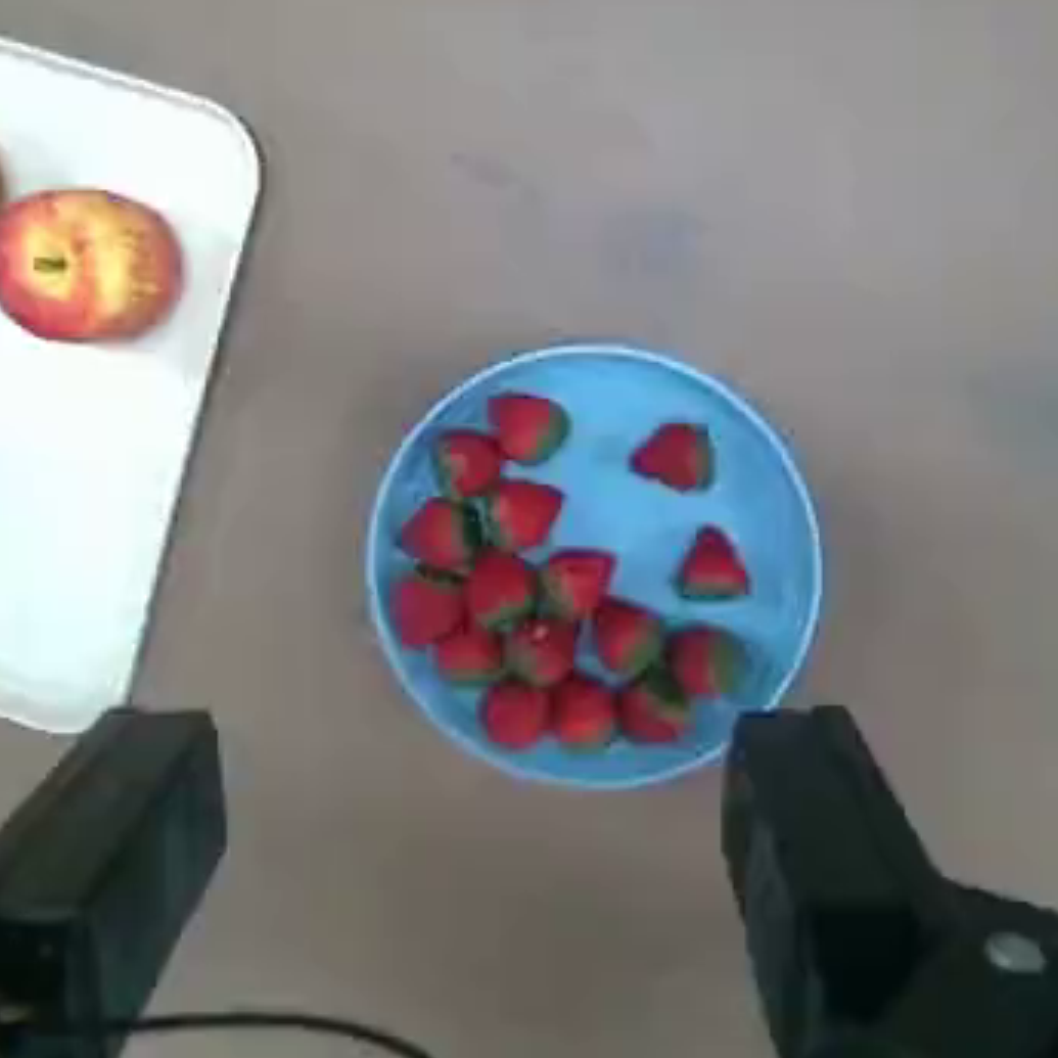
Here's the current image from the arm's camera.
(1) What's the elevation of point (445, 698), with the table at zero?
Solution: approx. 0.020 m
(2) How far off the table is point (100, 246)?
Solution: approx. 0.056 m
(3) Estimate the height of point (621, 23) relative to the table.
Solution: approx. 0.000 m
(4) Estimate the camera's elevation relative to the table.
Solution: approx. 0.529 m
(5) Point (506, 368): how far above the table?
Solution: approx. 0.026 m
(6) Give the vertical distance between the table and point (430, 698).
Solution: approx. 0.023 m
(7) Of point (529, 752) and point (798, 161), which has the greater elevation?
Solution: point (529, 752)
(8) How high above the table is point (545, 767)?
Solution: approx. 0.024 m
